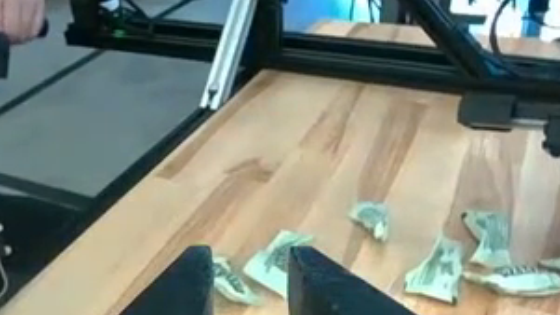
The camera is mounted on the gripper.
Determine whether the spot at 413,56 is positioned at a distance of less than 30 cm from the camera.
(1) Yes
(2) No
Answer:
(2) No
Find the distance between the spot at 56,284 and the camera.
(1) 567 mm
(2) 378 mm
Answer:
(2) 378 mm
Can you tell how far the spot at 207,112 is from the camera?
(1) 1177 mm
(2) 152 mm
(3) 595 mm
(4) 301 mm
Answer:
(3) 595 mm
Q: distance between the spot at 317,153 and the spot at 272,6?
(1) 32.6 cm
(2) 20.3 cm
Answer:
(2) 20.3 cm
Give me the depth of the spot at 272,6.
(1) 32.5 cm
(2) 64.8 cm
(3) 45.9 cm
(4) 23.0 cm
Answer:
(2) 64.8 cm
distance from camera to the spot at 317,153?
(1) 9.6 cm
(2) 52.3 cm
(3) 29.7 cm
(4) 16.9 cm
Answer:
(2) 52.3 cm
